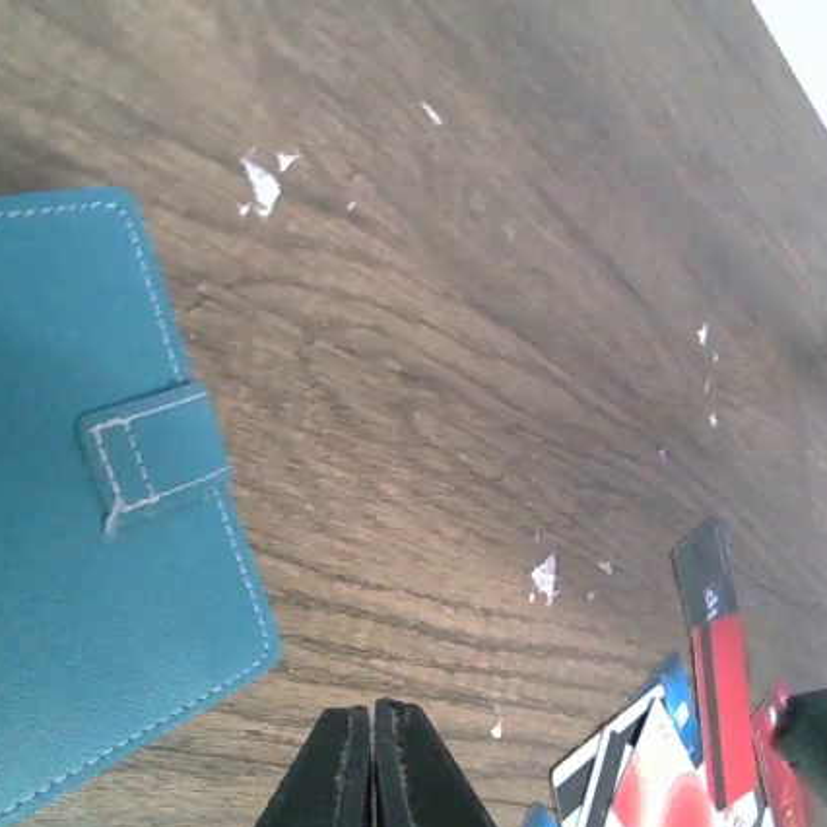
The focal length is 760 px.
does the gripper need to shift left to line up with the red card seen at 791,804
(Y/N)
N
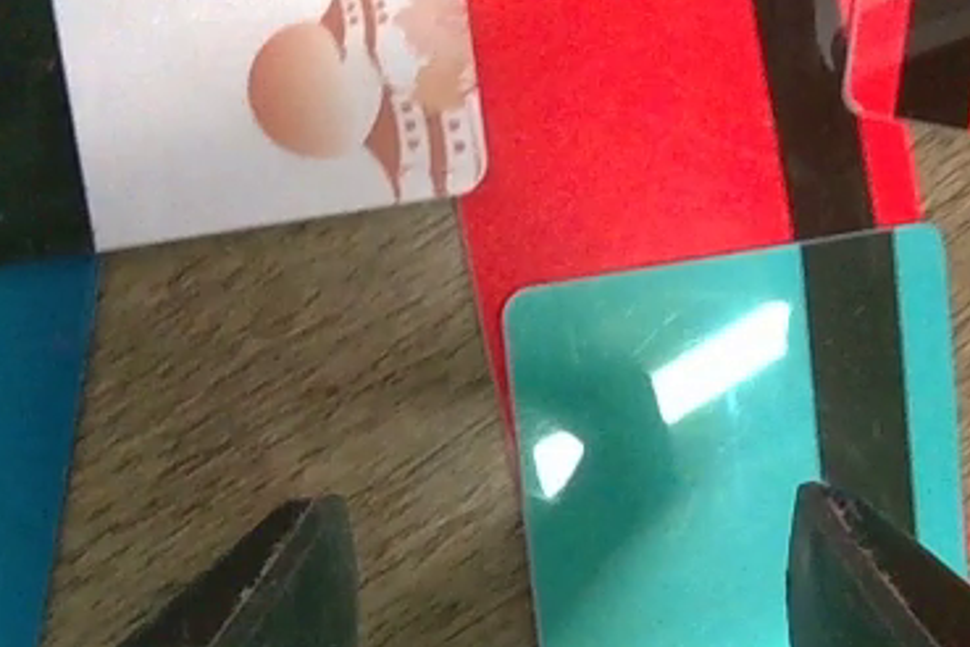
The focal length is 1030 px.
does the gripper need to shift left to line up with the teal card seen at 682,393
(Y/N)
N
